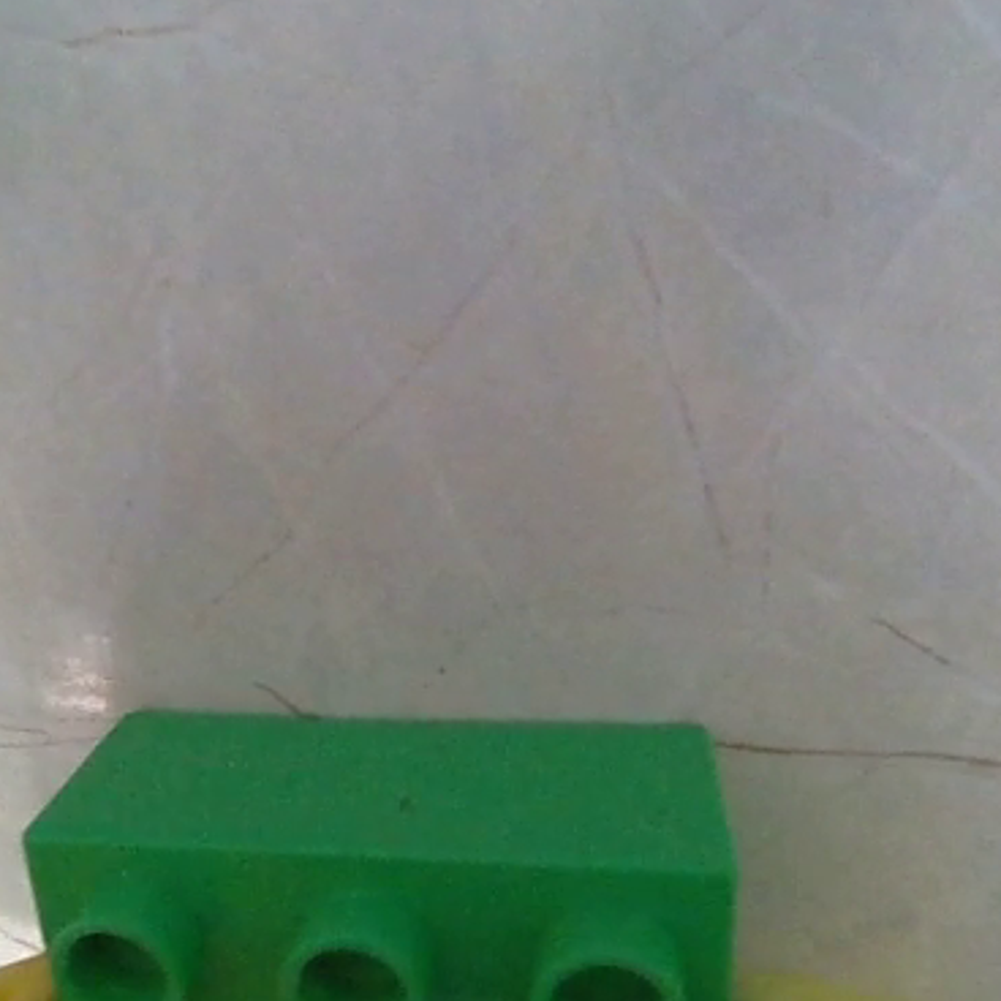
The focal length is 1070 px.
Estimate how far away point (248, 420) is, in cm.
7.8
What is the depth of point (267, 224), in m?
0.073
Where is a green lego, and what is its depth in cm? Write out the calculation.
Position in the image: (390, 969)
Edge pixels: (52, 970), (726, 989)
Span in the image = √((726 − 52)² + (989 − 970)²) = 674 px
Physical span ≈ 4.5 cm
Depth = focal length × physical span / span in the image = 1070 × 4.5 / 674 = 7.1 cm
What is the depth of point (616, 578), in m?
0.078
